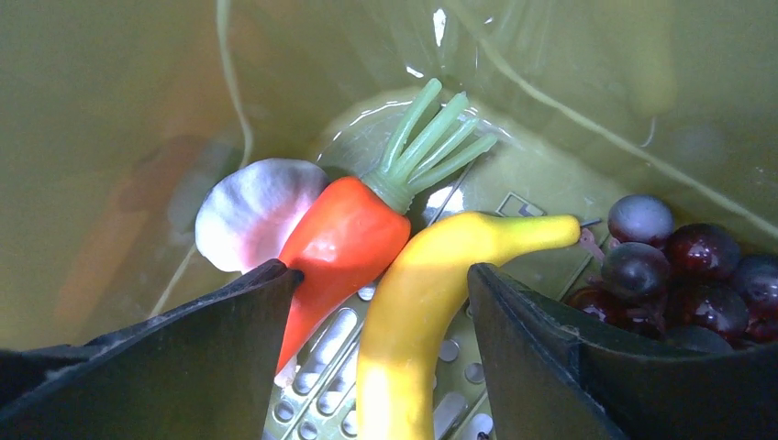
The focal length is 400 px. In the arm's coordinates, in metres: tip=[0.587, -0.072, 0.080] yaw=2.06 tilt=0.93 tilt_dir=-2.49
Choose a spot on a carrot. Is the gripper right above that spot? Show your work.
Carrot: pixel (344, 238)
Spot straight below the gripper: (383, 265)
Error right in the image ≈ -0.014 m
Error up in the image ≈ 0.011 m
Image right, in the arm's axes = (cos(yaw), sin(yaw)) = (cos(2.06), sin(2.06)) = (-0.470, 0.883)
Image up, in the arm's axes = (-sin(yaw), cos(yaw)) = (-0.883, -0.470)
Move = error right × image right + error up × image up = -0.014 × (-0.470, 0.883) + 0.011 × (-0.883, -0.470) = (-0.003, -0.018) m
New position = tip + move = (0.587, -0.072) + (-0.003, -0.018) = (0.584, -0.090) m
Distance to move = √((-0.003)² + (-0.018)²) = 0.018 m
Lined up (within 0.02 m)? 0.018 < 0.02, so yes
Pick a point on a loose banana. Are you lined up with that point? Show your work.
Loose banana: pixel (413, 312)
Spot straight below the gripper: (383, 265)
Error right in the image ≈ 0.012 m
Error up in the image ≈ -0.018 m
Image right, in the arm's axes = (cos(yaw), sin(yaw)) = (cos(2.06), sin(2.06)) = (-0.470, 0.883)
Image up, in the arm's axes = (-sin(yaw), cos(yaw)) = (-0.883, -0.470)
Move = error right × image right + error up × image up = 0.012 × (-0.470, 0.883) + (-0.018) × (-0.883, -0.470) = (0.010, 0.019) m
New position = tip + move = (0.587, -0.072) + (0.010, 0.019) = (0.597, -0.053) m
Distance to move = √(0.010² + 0.019²) = 0.021 m
Lined up (within 0.02 m)? 0.021 ≥ 0.02, so no
